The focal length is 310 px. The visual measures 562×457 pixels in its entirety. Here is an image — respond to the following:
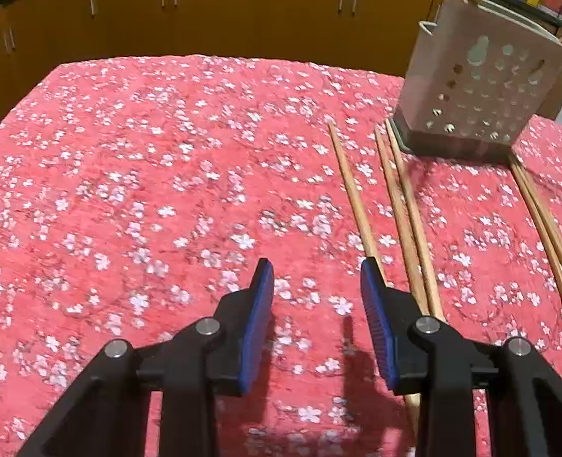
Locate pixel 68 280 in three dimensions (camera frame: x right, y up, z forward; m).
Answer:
(-0.131, -0.036, 0.159)

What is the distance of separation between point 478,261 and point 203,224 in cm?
18.6

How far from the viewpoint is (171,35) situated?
3.692 feet

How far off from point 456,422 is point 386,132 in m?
0.261

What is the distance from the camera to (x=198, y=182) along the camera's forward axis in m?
0.213

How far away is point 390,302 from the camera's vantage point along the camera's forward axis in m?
0.091

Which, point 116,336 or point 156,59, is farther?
point 156,59

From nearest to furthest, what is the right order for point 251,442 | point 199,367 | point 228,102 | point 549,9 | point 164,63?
point 199,367
point 251,442
point 228,102
point 164,63
point 549,9

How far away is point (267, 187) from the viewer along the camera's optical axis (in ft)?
0.704

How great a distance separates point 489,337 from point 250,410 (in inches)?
5.59

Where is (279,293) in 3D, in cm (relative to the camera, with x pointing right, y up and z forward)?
(-0.1, -3.6, 16.9)

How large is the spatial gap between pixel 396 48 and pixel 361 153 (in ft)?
4.106

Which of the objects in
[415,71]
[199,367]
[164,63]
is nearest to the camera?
[199,367]

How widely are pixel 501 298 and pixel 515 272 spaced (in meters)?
0.031

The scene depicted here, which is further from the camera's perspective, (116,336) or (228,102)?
(228,102)

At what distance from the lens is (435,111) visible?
219 mm

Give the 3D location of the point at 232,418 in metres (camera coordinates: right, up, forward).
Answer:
(-0.025, -0.090, 0.127)

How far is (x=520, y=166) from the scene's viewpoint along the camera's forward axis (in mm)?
251

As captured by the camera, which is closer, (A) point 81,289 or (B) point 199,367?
(B) point 199,367

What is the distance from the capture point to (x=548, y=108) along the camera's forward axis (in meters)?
1.284

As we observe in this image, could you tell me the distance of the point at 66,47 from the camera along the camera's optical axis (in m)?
1.091

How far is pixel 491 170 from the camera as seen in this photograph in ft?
0.812

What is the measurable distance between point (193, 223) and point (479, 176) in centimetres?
24.3
